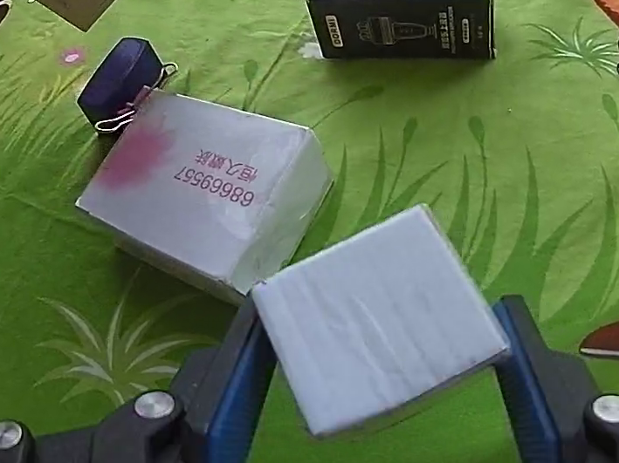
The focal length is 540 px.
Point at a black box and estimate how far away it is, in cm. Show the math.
Pixel: (375, 5)
Opposite edges: (308, 4), (491, 4)
Size in pixels = 491 - 308 = 183 px
Actual size ≈ 8.2 cm
Distance from the camera = focal length · actual size / size in pixels = 540 · 8.2 / 183 = 24.2 cm
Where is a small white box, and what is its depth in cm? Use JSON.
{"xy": [215, 194], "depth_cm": 18.4}
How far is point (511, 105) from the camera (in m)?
0.230
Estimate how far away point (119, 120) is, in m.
0.246
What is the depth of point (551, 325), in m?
0.174
